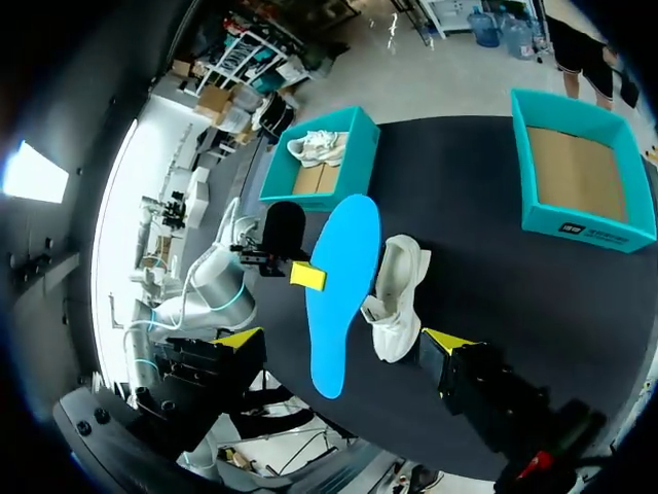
Q1. Which lies at a shorter distance from the camera: pixel x=313, y=234 or pixel x=258, y=133?
A) pixel x=258, y=133 B) pixel x=313, y=234
A1. B

Q2. Which lies at a shorter distance from the camera: pixel x=425, y=115 or pixel x=222, y=161?
A) pixel x=222, y=161 B) pixel x=425, y=115
A2. B

Q3. Which lies at a shorter distance from the camera: pixel x=517, y=259 or pixel x=297, y=343?
A) pixel x=297, y=343 B) pixel x=517, y=259
A3. B

Q4. How far does the camera sit from pixel x=473, y=154?
A) 74.8 cm B) 43.8 cm C) 25.7 cm
A4. B

